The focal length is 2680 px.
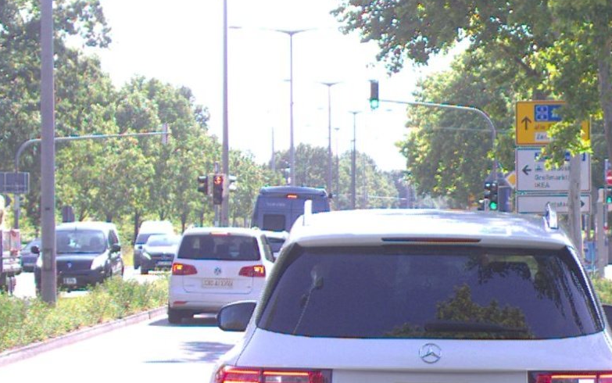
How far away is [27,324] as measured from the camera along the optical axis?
31528mm

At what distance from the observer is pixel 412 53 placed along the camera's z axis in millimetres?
71961

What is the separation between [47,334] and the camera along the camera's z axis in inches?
1278

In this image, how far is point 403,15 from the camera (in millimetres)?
71927

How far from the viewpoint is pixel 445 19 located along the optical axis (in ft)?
230

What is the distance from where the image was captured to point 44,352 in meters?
31.4

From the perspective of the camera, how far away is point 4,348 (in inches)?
1168

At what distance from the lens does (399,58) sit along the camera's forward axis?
71713 mm
